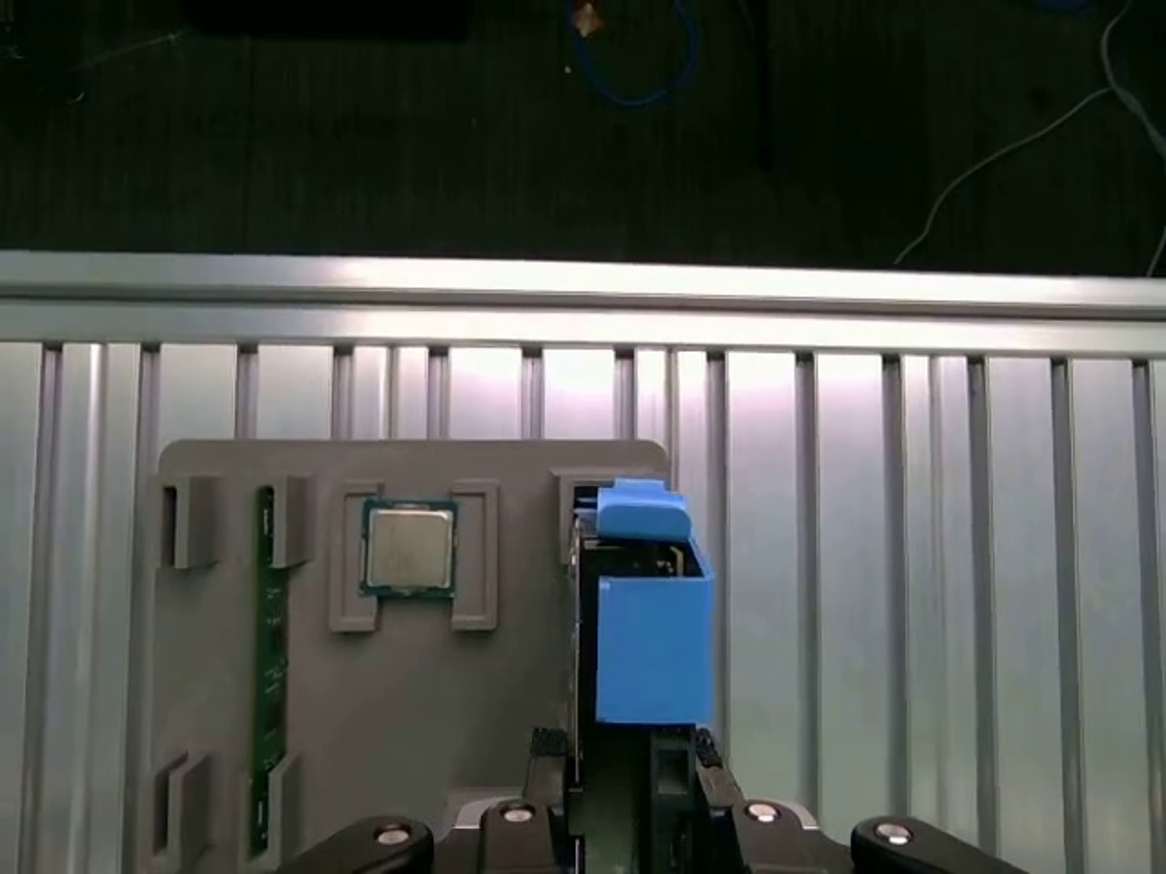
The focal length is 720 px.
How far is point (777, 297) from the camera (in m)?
0.312
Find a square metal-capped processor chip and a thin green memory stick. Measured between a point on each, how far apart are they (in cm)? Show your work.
Square metal-capped processor chip: pixel (410, 536), depth: about 27.7 cm
Thin green memory stick: pixel (268, 720), depth: about 26.9 cm
Difference across the image: about 8.6 cm
Depth difference = 27.7 - 26.9 = 0.8 cm
Total distance = sqrt(difference across the image^2 + depth difference^2) = sqrt(8.6^2 + 0.8^2) = 8.6 cm
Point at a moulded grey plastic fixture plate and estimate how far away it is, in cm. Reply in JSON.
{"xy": [419, 700], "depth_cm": 28.6}
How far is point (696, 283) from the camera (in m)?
0.310
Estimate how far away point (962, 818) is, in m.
0.305
